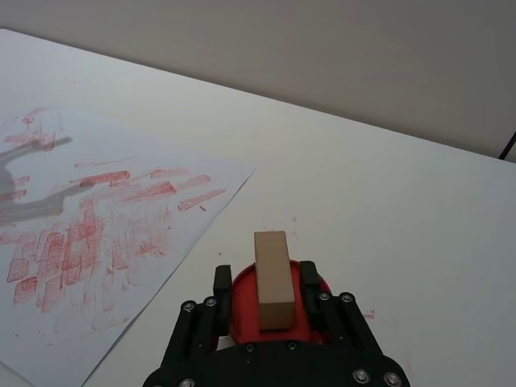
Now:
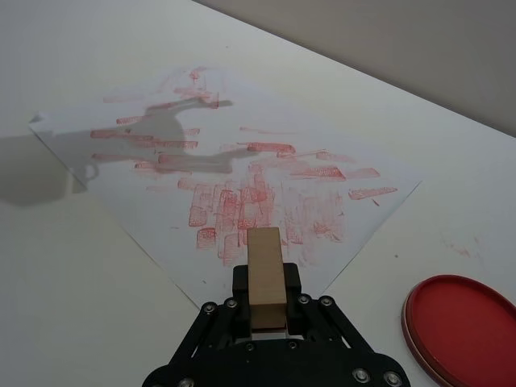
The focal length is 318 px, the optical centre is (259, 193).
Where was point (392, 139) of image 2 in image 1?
[226, 142]
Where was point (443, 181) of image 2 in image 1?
[269, 172]
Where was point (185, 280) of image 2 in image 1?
out of view
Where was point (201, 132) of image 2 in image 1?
[30, 179]
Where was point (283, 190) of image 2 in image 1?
[113, 219]
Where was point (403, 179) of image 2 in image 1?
[232, 178]
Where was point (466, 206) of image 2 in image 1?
[287, 190]
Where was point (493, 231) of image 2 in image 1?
[309, 208]
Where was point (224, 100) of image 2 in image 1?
[62, 138]
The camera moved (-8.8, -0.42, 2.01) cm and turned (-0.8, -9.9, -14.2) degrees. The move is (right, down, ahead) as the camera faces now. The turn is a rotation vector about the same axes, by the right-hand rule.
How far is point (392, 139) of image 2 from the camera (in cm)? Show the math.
Match in image 1: (226, 142)
Lens distortion: small
Without the rotation = (226, 142) rotated by (0.8, 9.9, 14.2) degrees = (295, 138)
Shift in x = 295 - 392 = -97 px
Pixels from centre = 295 - 259 = 36 px
Depth = (focal length · move right - pixels from centre · move ahead) / shift = (318 · (-8.8) - 36 · 2.01) / (-97) = (-2798.4 - 72.36) / (-97) = -2870.76 / (-97) = 29.6 cm
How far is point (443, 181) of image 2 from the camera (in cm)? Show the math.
Match in image 1: (269, 172)
Lens distortion: small
Without the rotation = (269, 172) rotated by (0.8, 9.9, 14.2) degrees = (330, 177)
Shift in x = 330 - 443 = -113 px
Pixels from centre = 330 - 259 = 71 px
Depth = (focal length · move right - pixels from centre · move ahead) / shift = (318 · (-8.8) - 71 · 2.01) / (-113) = (-2798.4 - 142.71) / (-113) = -2941.11 / (-113) = 26.0 cm
